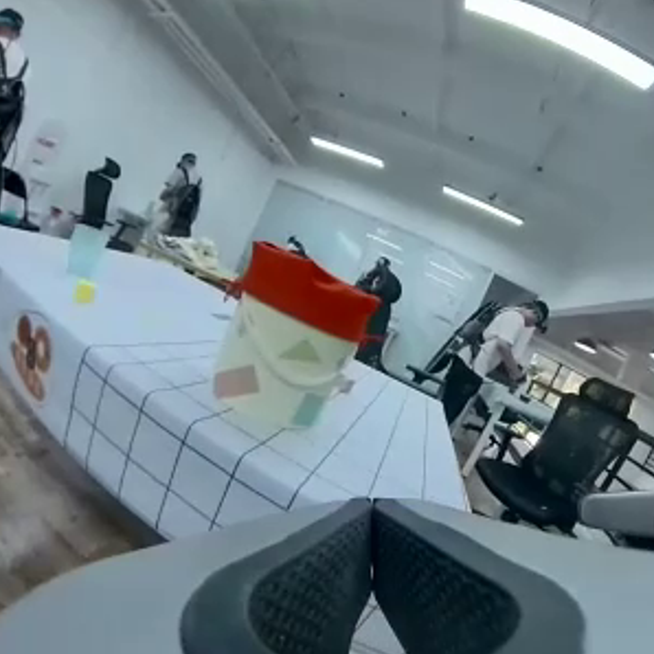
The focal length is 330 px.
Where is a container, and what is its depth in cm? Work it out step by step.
Location: (295, 341)
Edge pixels: (230, 324), (346, 365)
Size in the image = sqrt((346 - 230)^2 + (365 - 324)^2) = 123 px
Actual size ≈ 16.2 cm
Distance = focal length * actual size / size in the image = 330 * 16.2 / 123 = 43.5 cm
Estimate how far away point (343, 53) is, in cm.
359.1
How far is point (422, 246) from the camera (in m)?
5.584
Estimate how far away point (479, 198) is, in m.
4.361
